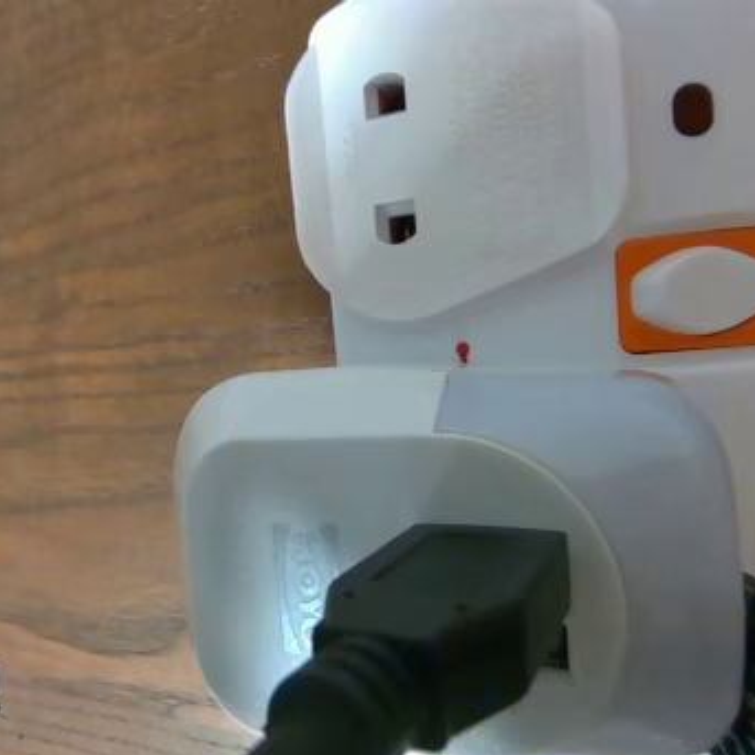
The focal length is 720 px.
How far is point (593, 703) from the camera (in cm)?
7.2
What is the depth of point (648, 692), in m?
0.071
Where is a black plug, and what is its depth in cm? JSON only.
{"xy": [436, 635], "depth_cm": 4.7}
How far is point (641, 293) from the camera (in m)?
0.095
